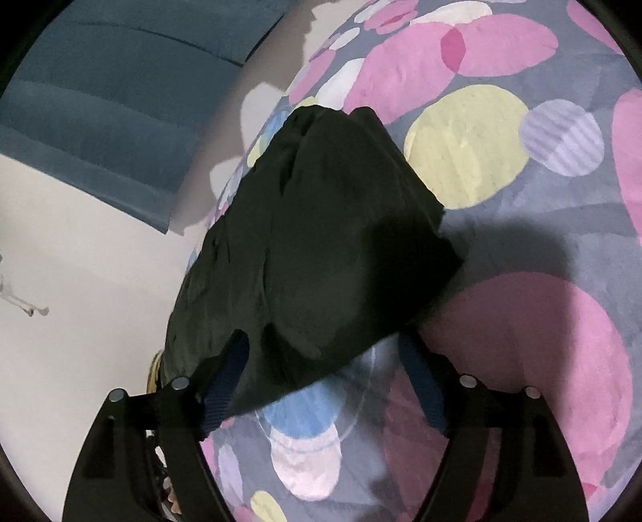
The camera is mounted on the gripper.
<question>How far from the surface at [179, 219] is the surface at [160, 119]? A rough figure will do. Write numbers in words.</question>
<answer>Forty-five centimetres</answer>
<question>How far from the surface at [490, 262] is the surface at [200, 135]? A rough figure will do. Write numbers in words.</question>
<answer>Seventy-one centimetres</answer>
<question>How far from the surface at [504, 202] is the surface at [141, 281]? A rough figure will do. Write numbers in words.</question>
<answer>One hundred forty-three centimetres</answer>
<question>Is the surface at [141, 281] more remote from the camera than the surface at [490, 262]?</question>
<answer>Yes</answer>
<question>Tell me how far into the scene the surface at [485, 215] sits, measured from the camera. A rough figure will do. Write numbers in words.</question>
<answer>Nine centimetres</answer>
<question>Is the surface at [504, 202] less than 21 centimetres out from the lens?</question>
<answer>Yes</answer>
<question>distance camera the surface at [200, 135]
A rough figure will do. Write numbers in words.</question>
<answer>Fifty-four centimetres</answer>
